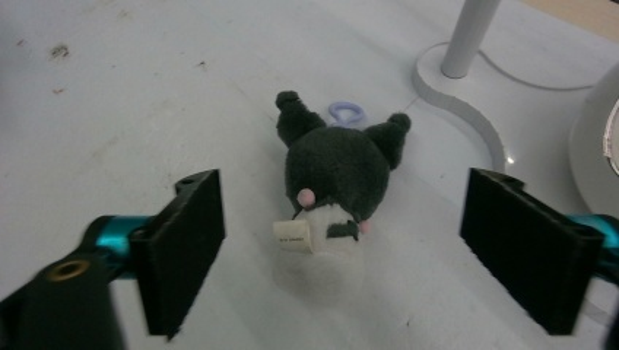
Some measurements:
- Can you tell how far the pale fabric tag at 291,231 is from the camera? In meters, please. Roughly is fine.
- approx. 0.15 meters
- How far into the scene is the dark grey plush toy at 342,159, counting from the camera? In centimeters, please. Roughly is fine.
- approx. 17 centimeters
